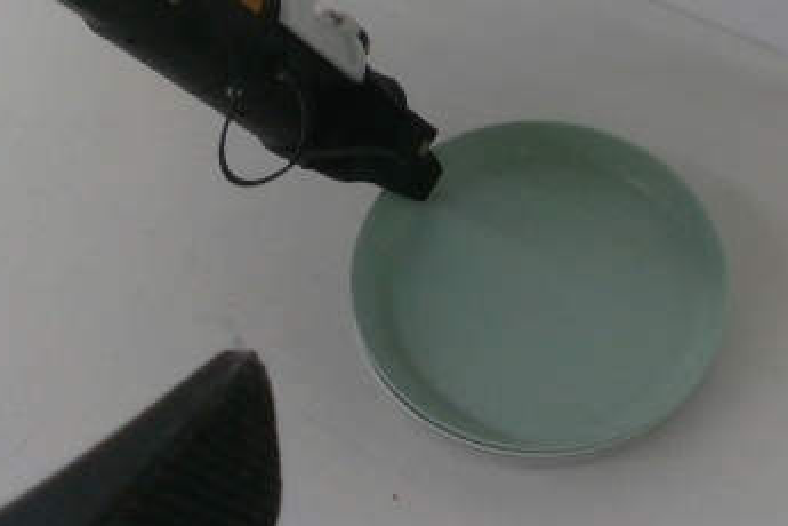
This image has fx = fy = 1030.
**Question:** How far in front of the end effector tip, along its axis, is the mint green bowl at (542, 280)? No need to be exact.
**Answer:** ~39 cm

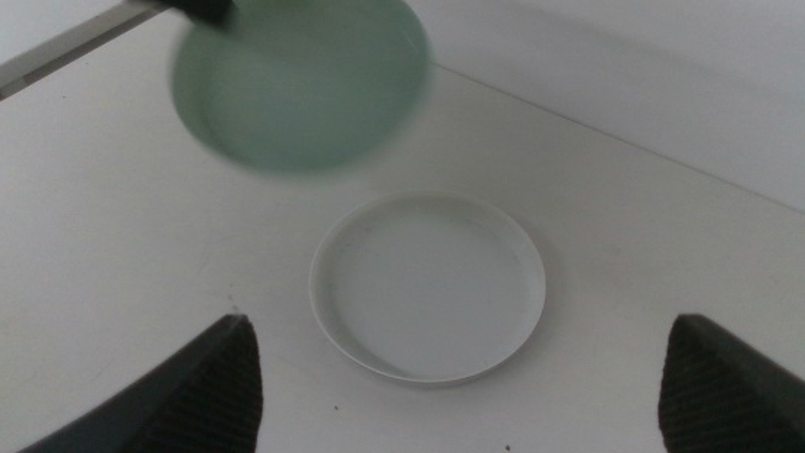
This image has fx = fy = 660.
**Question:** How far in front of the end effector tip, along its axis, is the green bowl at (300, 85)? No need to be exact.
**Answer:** ~39 cm

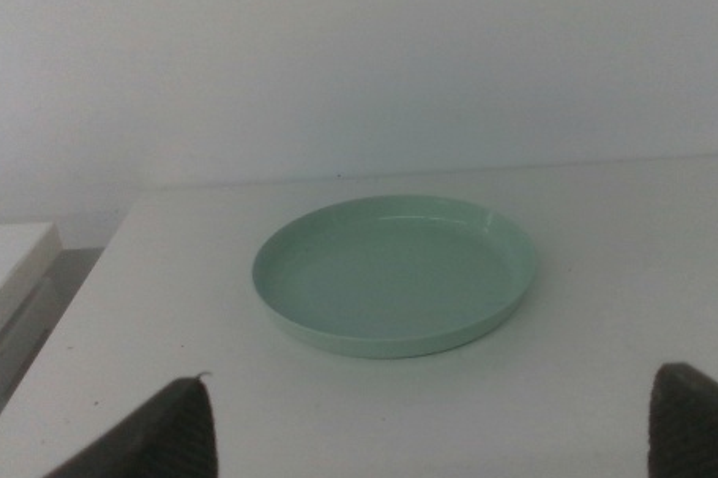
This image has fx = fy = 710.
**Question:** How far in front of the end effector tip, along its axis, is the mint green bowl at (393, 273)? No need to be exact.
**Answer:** ~34 cm

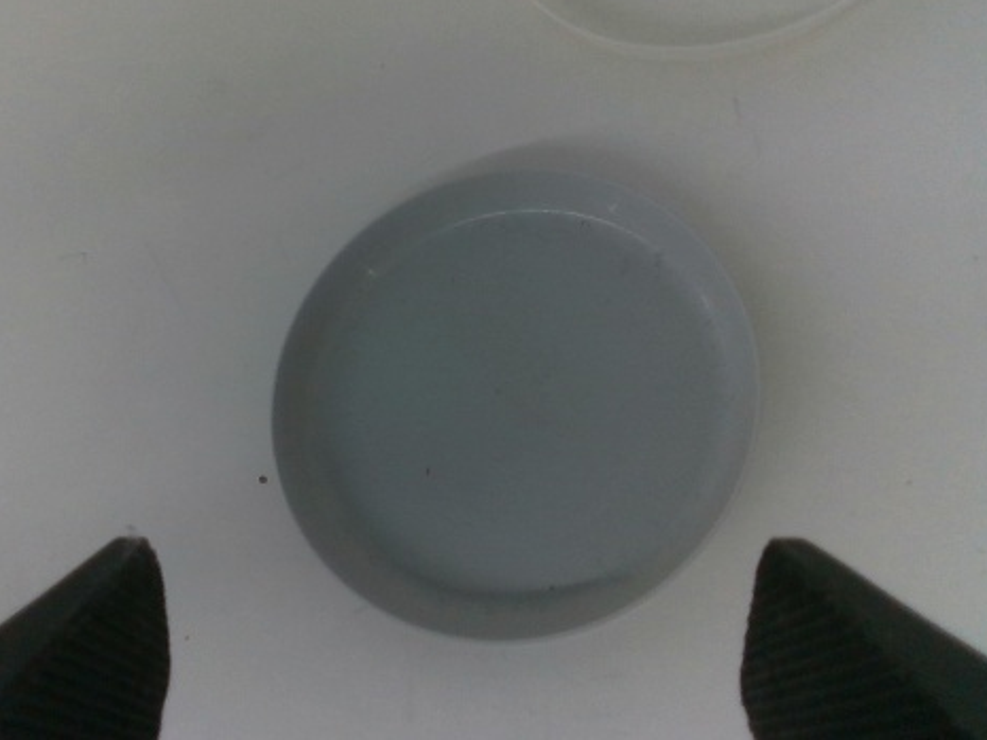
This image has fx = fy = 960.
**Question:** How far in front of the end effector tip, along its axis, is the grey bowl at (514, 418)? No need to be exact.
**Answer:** ~24 cm

